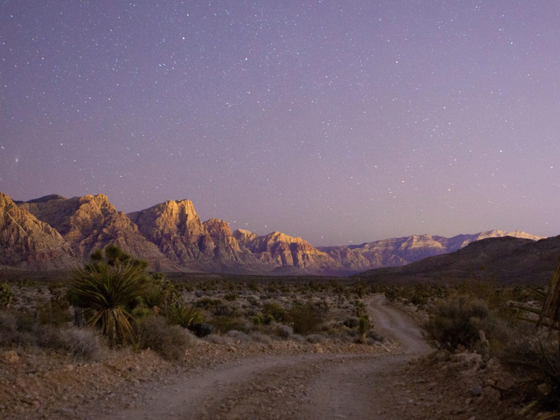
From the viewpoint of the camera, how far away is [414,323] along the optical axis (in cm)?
2940

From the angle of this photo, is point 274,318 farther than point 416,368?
Yes

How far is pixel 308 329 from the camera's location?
75.0 ft

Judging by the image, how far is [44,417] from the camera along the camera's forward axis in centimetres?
680

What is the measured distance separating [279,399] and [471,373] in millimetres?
3819

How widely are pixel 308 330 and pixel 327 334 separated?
0.98 meters

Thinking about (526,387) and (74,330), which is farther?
(74,330)

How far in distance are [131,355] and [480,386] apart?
8132 mm

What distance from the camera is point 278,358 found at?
13.8m

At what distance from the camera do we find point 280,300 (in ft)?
136

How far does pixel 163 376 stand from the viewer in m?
10.4

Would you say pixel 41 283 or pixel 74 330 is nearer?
pixel 74 330

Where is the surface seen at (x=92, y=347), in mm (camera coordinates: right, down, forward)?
(-4116, 3123, 10689)

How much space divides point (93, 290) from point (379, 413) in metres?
8.57

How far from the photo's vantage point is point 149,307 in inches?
651

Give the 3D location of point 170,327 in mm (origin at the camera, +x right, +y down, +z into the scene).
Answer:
(-3135, 3484, 13837)

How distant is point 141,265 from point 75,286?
2405 mm

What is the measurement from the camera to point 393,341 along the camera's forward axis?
21.6m

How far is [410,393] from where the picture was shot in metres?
8.93

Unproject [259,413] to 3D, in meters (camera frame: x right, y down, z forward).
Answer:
(-0.31, 3.26, 7.30)

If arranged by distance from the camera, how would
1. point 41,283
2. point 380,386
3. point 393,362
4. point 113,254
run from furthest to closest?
1. point 41,283
2. point 113,254
3. point 393,362
4. point 380,386

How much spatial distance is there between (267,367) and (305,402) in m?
3.71

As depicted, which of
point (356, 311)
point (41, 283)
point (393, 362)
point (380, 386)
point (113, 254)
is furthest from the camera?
point (41, 283)
